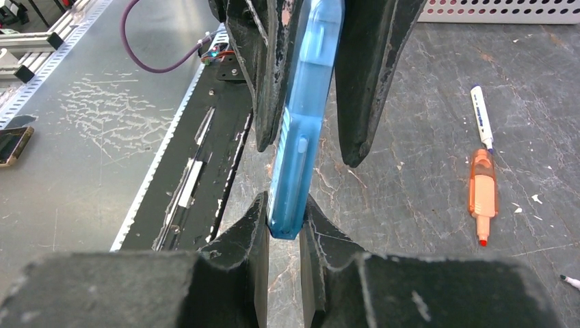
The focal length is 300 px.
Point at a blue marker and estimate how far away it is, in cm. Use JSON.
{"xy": [312, 59], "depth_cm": 8.8}
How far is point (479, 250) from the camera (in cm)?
29.9
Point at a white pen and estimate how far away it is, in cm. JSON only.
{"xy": [484, 128], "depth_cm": 36.2}
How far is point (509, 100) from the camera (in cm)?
38.8
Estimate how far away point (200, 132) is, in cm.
44.4
